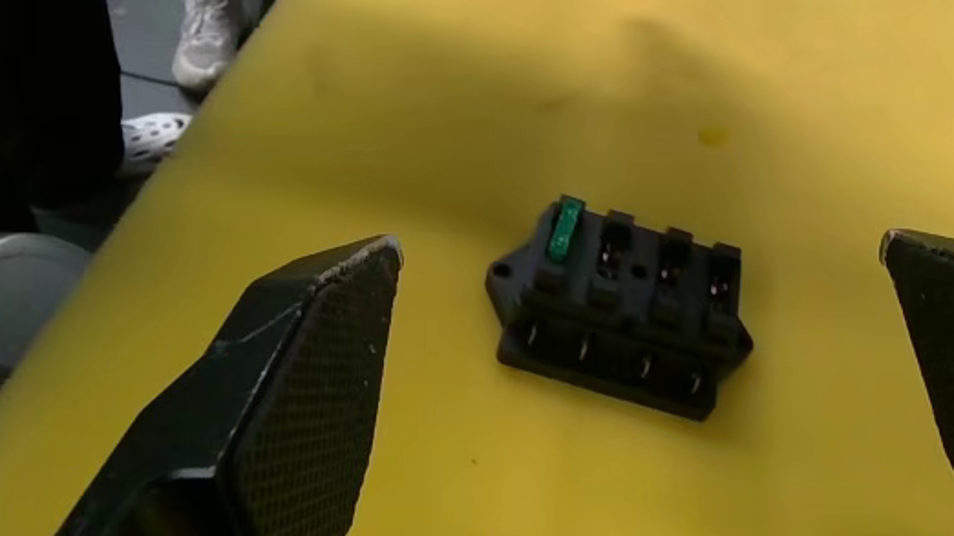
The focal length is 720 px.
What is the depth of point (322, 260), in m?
0.09
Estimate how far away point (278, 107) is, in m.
0.25
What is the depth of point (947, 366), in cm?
8.8
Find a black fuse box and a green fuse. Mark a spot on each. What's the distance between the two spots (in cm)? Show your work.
Black fuse box: pixel (614, 308), depth ≈ 19.3 cm
Green fuse: pixel (571, 207), depth ≈ 20.2 cm
Difference in the image plane ≈ 3.0 cm
Depth difference = 20.2 − 19.3 = 0.9 cm
Total distance = √(difference in the image plane² + depth difference²) = √(3.0² + 0.9²) = 3.1 cm
